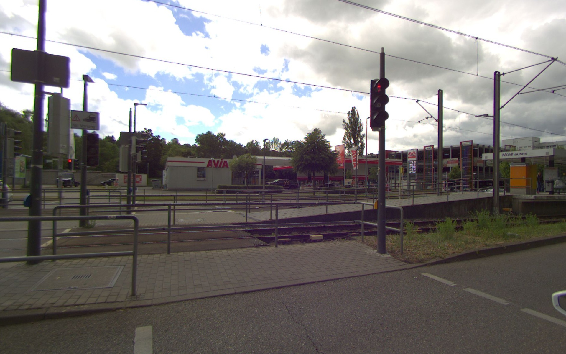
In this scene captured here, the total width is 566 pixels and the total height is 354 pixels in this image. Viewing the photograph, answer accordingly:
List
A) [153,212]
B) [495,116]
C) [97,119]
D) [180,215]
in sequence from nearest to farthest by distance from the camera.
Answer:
1. [97,119]
2. [180,215]
3. [153,212]
4. [495,116]

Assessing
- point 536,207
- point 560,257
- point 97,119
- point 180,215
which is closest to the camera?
point 560,257

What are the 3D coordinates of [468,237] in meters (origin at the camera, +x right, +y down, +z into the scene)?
(4.34, 1.33, 6.88)

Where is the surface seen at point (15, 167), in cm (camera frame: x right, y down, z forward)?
(-3244, -131, 3490)

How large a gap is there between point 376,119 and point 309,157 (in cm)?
2748

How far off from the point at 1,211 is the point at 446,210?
19588 mm

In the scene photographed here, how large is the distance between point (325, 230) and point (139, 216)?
6580 millimetres

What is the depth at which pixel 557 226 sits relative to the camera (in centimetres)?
876

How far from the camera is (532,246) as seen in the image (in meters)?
6.84

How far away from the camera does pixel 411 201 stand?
14.0m

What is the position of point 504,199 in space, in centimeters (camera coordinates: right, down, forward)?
(1265, 114, 1670)

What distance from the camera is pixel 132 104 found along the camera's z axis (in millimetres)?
15196

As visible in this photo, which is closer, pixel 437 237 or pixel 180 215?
pixel 437 237

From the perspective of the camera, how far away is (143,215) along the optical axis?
1062cm

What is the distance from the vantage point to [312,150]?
3396cm

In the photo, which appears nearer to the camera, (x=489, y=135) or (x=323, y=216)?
(x=323, y=216)

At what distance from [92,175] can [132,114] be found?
210 feet

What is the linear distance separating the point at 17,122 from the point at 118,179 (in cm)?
1796

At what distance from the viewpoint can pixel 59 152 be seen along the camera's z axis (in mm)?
4715

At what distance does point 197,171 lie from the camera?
40513 mm

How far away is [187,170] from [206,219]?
32129mm

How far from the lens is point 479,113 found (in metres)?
16.2
